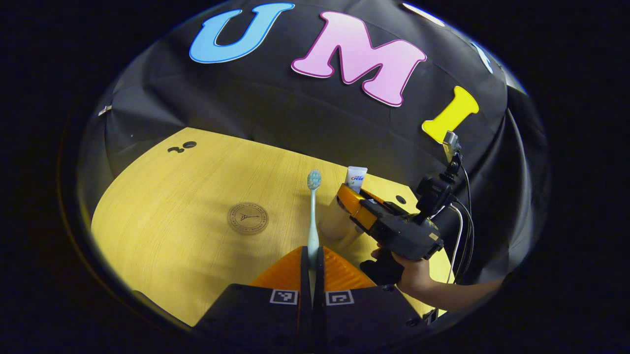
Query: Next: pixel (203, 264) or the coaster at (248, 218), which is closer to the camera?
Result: The closer one is pixel (203, 264).
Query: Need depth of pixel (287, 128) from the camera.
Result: Roughly 497 millimeters.
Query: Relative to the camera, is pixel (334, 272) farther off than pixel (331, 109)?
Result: No.
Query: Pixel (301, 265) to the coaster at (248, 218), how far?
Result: ~241 millimeters
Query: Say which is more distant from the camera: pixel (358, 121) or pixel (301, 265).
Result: Pixel (358, 121) is further away.
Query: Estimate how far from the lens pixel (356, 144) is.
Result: 542 millimeters, roughly.
